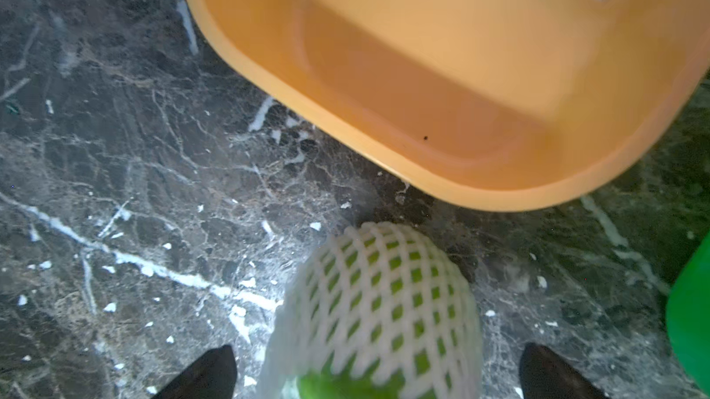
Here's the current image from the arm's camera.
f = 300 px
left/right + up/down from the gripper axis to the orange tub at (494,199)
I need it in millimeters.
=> Shift 34 millimeters right and 49 millimeters up.
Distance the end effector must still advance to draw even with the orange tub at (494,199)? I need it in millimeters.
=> Roughly 13 millimeters ahead of the tips.
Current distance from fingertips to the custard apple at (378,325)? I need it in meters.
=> It measures 0.012 meters.
